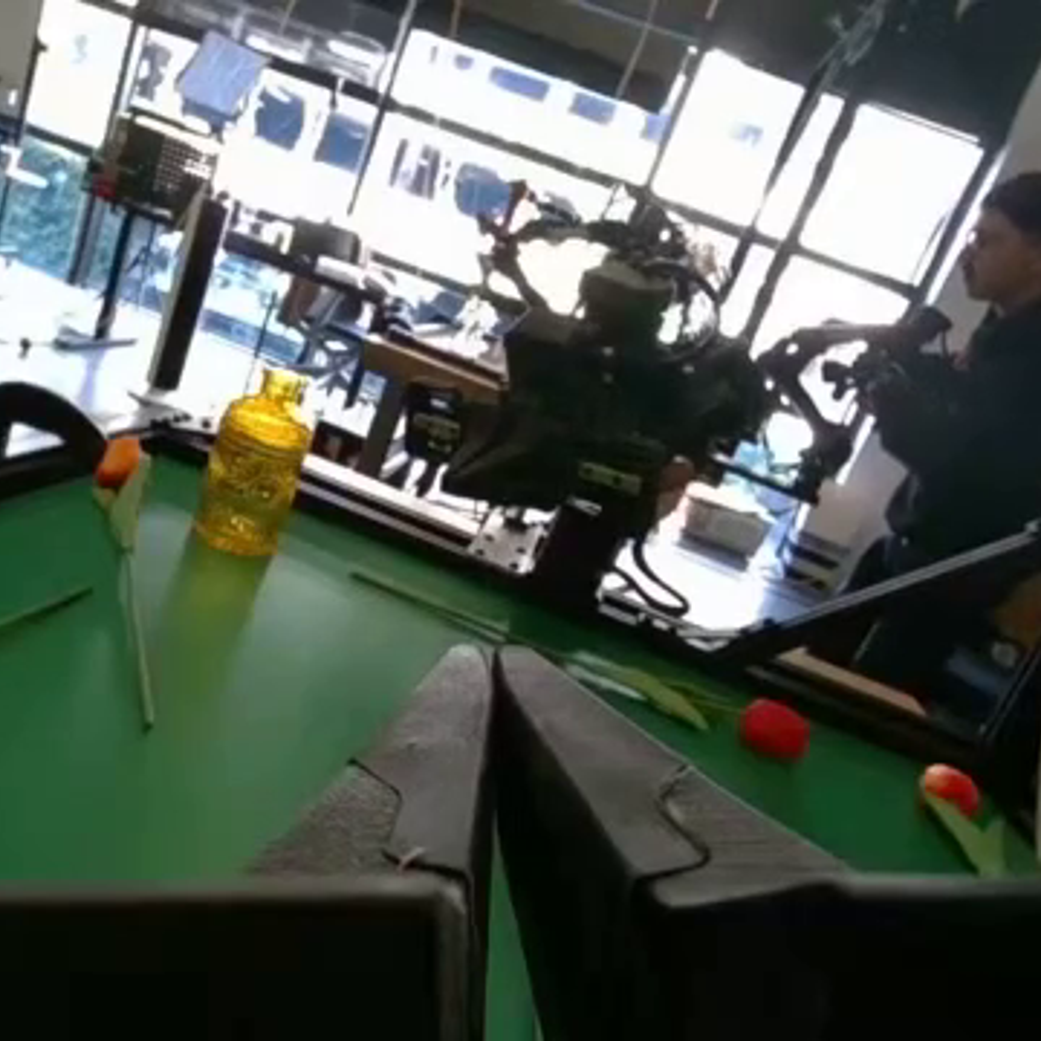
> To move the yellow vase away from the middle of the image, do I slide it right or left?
left
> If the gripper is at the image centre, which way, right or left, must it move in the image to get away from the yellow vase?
right
